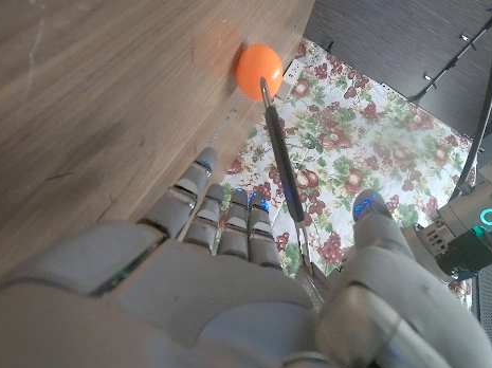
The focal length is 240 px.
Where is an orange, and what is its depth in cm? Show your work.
Location: (258, 65)
Endpoints: (236, 72), (283, 72)
Size in the image = 283 − 236 = 47 px
Real size ≈ 7.1 cm
Distance from the camera = focal length × real size ÷ size in the image = 240 × 7.1 ÷ 47 = 36.3 cm
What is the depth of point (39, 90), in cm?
12.2
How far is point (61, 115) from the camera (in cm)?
14.0
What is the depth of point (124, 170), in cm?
22.2
